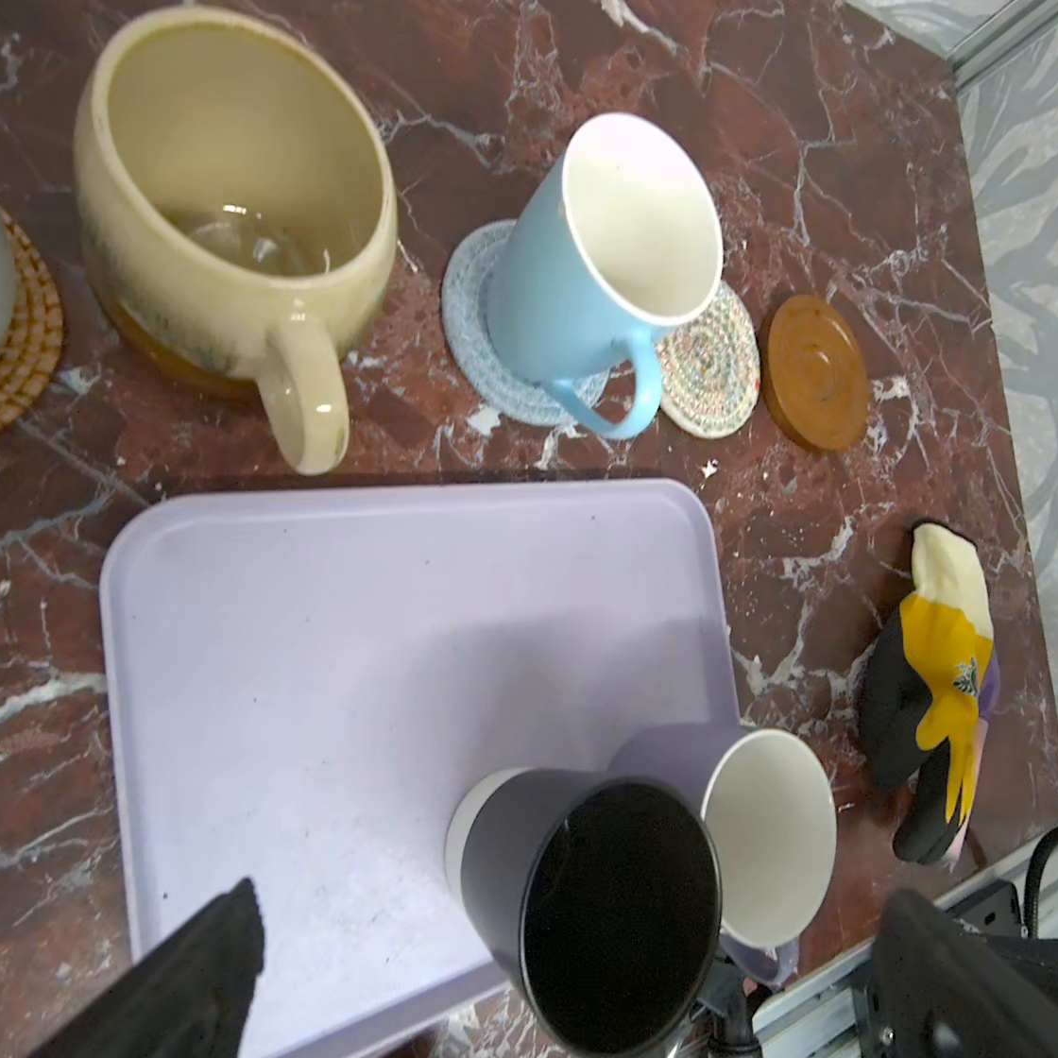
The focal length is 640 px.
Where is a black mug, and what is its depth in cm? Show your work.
Pixel: (548, 828)
Endpoints: (508, 975), (708, 835)
Size in the image = √((708 - 508)² + (975 - 835)²) = 244 px
Physical size ≈ 9.0 cm
Depth = focal length · physical size / size in the image = 640 · 9.0 / 244 = 23.6 cm
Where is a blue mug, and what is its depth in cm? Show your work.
Pixel: (586, 289)
Endpoints: (515, 225), (697, 315)
Size in the image = √((697 - 515)² + (315 - 225)²) = 203 px
Physical size ≈ 8.6 cm
Depth = focal length · physical size / size in the image = 640 · 8.6 / 203 = 27.1 cm
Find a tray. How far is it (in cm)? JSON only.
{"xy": [359, 647], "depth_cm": 29.1}
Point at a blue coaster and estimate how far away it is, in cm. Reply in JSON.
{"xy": [517, 399], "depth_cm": 34.4}
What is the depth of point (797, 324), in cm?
46.3
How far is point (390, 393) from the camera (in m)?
0.315
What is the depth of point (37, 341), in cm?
24.2
